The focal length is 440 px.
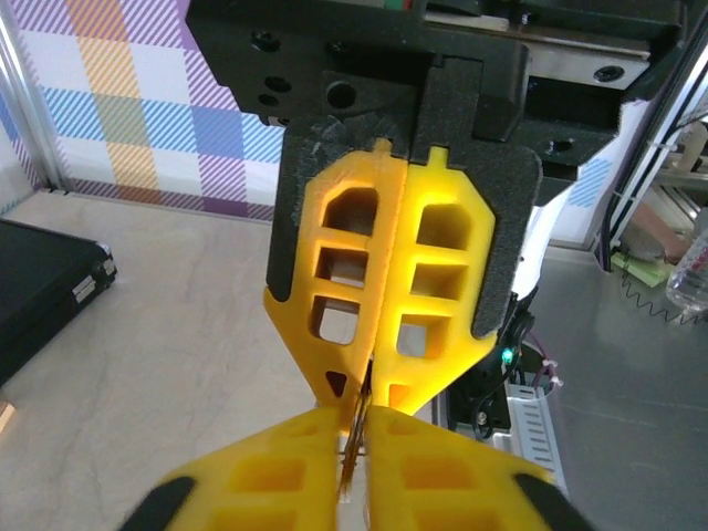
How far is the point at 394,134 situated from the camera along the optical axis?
0.285 ft

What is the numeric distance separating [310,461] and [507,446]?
474mm

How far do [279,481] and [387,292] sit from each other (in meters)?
0.041

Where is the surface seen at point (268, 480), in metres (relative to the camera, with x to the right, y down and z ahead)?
(-0.013, 0.036, 0.073)

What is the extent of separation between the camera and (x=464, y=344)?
0.092 m

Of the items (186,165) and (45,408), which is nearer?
(45,408)

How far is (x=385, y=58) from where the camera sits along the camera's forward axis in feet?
0.287

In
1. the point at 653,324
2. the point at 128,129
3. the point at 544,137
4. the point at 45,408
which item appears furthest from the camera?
the point at 128,129

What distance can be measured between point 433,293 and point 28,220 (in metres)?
0.828

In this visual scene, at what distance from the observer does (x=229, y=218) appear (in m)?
0.770

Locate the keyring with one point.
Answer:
(354,443)

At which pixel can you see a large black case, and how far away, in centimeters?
(44, 277), 51.9 centimeters

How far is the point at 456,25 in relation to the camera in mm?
88

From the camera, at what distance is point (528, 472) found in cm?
6.4

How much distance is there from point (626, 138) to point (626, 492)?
50.5 centimetres

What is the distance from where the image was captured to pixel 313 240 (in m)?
0.089

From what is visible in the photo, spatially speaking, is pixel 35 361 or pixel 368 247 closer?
pixel 368 247

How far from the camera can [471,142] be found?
8.5cm

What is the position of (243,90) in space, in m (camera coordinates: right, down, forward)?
(-0.026, -0.044, 0.109)
